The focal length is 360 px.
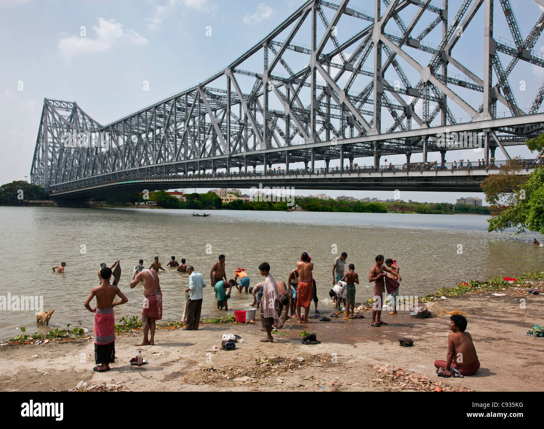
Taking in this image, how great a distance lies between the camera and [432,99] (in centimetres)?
4400

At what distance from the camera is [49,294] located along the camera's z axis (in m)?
12.0

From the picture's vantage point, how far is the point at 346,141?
155 ft

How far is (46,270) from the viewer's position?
16.7 metres

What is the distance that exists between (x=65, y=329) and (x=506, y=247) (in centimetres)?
3070

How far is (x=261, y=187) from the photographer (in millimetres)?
61938

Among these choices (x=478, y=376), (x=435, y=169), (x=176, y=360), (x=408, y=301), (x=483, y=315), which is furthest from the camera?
(x=435, y=169)

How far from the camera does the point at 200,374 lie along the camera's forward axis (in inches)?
214

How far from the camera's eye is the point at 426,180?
3800 cm

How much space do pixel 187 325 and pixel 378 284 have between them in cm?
475

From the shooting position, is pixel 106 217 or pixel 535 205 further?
pixel 106 217

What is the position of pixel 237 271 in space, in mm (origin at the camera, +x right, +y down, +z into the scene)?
(-1277, 2088, 13047)

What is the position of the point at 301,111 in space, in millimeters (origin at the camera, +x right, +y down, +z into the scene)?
(5053, -17595, 61125)

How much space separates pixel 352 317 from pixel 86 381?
647 centimetres

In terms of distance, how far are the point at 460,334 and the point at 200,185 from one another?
226ft

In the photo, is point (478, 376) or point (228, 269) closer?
point (478, 376)

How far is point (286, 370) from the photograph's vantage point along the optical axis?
18.4 feet

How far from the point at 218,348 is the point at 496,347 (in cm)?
519

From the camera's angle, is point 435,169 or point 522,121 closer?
point 522,121

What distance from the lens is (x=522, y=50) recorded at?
36406 mm

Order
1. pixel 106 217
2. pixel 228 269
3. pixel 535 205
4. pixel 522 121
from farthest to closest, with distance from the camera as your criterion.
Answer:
pixel 106 217 → pixel 522 121 → pixel 535 205 → pixel 228 269

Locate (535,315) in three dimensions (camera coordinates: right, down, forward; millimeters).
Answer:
(6660, 2545, 9023)

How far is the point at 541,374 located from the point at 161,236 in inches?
1288
